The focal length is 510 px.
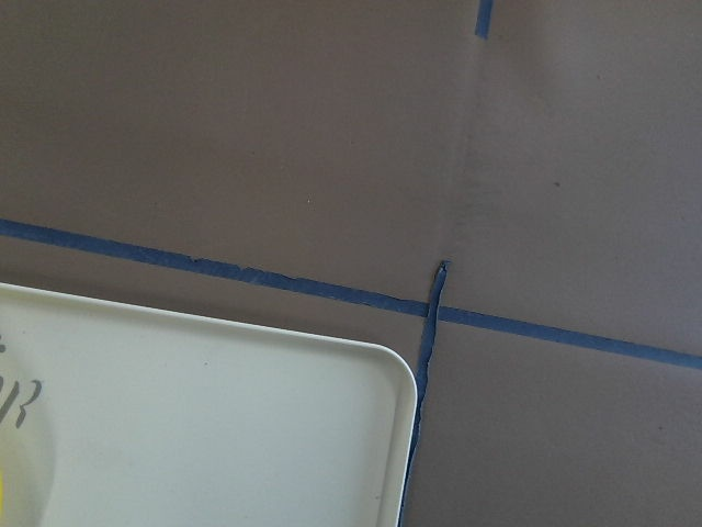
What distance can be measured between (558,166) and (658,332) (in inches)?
5.80

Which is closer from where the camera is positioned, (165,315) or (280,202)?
(165,315)

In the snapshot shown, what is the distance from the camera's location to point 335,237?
350 millimetres

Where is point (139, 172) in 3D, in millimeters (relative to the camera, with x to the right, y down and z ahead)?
(-138, -61, 332)

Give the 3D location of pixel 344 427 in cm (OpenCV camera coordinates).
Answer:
(-0.4, 10.7, 33.9)

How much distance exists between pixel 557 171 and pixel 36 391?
38.3 cm

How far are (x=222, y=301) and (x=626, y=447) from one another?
311 mm

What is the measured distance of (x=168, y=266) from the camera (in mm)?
331

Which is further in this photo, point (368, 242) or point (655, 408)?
point (655, 408)

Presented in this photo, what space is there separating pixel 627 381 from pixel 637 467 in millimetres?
63

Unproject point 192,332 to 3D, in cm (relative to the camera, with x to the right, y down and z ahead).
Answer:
(-10.2, 4.2, 32.8)

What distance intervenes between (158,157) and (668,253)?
0.38 meters

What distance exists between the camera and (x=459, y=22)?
0.38 metres

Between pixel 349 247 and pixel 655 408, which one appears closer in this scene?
pixel 349 247

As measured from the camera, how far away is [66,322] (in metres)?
0.32

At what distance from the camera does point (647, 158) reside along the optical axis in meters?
0.40

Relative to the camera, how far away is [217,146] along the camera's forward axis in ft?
1.12

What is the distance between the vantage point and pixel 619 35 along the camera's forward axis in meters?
0.40

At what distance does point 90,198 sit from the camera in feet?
1.07

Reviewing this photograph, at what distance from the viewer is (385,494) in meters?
0.34

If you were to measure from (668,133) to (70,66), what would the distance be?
439 millimetres
